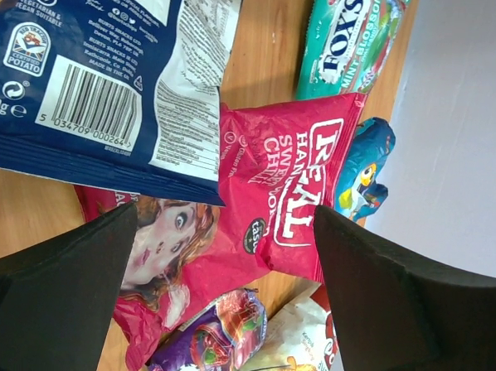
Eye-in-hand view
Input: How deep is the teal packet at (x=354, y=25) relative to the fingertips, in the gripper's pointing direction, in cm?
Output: 23.6 cm
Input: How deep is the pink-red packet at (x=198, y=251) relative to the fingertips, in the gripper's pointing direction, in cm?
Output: 3.9 cm
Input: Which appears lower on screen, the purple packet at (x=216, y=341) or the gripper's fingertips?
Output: the purple packet at (x=216, y=341)
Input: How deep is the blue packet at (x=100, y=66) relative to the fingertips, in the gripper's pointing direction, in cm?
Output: 3.9 cm
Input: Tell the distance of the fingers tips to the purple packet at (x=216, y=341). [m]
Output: 0.225 m
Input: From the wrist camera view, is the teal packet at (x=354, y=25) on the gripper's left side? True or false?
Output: false
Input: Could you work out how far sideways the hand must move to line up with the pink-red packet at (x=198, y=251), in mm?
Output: 25 mm to the left
